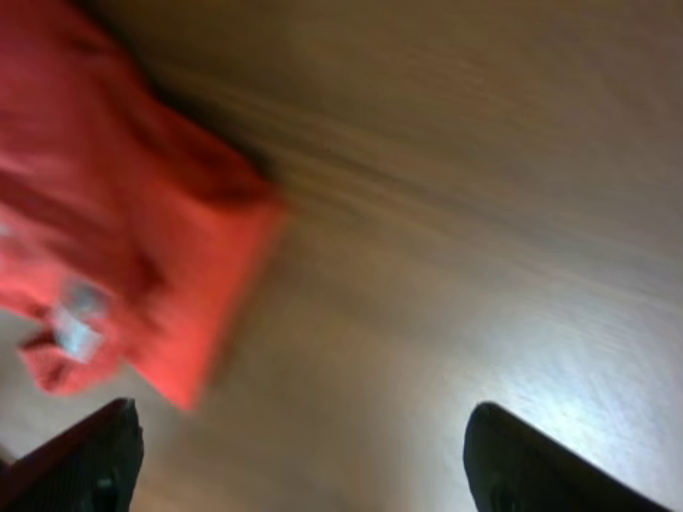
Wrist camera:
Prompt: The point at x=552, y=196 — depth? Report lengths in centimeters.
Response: 20.6 centimetres

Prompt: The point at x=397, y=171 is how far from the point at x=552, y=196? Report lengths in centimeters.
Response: 6.7 centimetres

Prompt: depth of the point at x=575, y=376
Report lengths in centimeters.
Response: 23.2 centimetres

